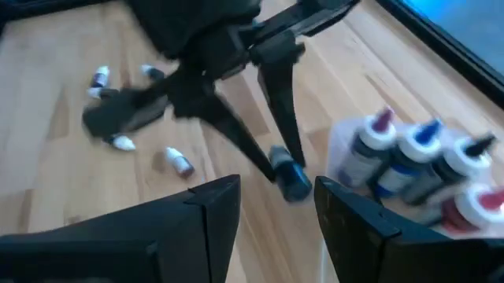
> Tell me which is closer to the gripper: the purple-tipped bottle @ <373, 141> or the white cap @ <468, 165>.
purple-tipped bottle
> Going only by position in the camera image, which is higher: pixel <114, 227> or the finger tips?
the finger tips
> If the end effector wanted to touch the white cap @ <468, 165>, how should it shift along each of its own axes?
right: 15.9 cm, down: 3.3 cm, forward: 8.8 cm
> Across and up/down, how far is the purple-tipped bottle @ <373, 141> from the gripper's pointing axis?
right: 9.1 cm, down: 2.2 cm
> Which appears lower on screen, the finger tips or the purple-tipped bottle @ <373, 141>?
the finger tips
